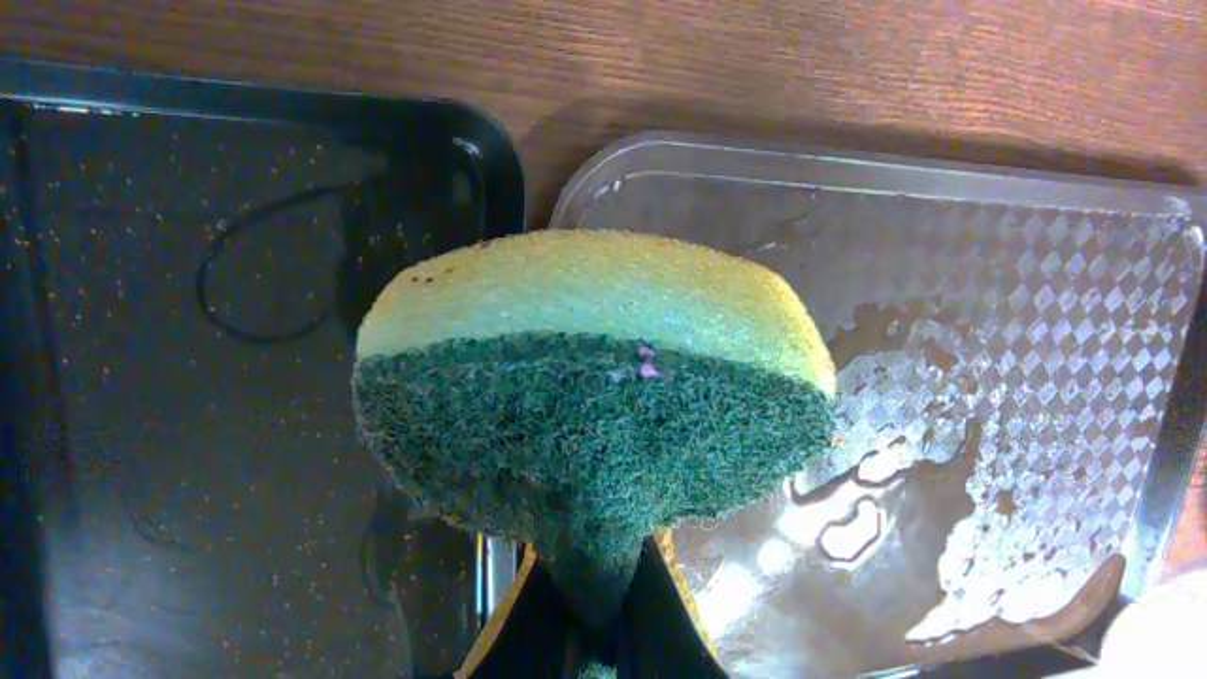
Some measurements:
<question>Give me the width of the sponge at (593, 374), please. Roughly is fine.</question>
<answer>54 millimetres</answer>
<question>What's the distance to the sponge at (593, 374) from the camera position? Roughly is fine.</question>
<answer>70 millimetres</answer>
